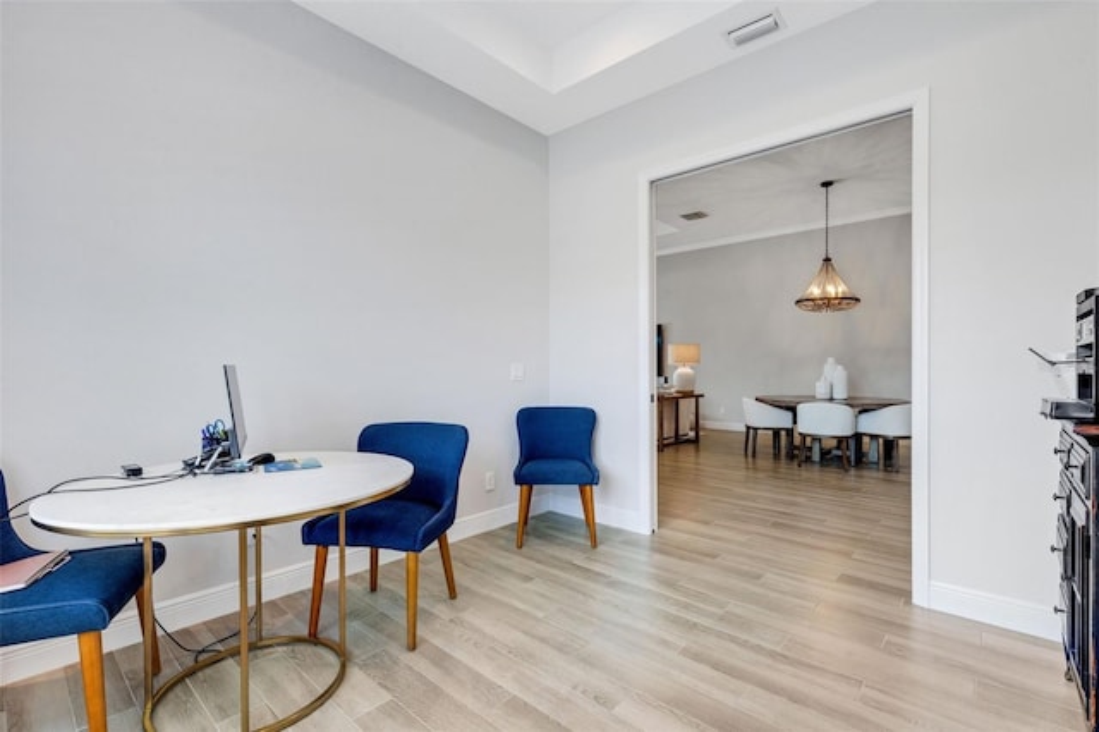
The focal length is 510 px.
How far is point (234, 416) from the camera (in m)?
1.884
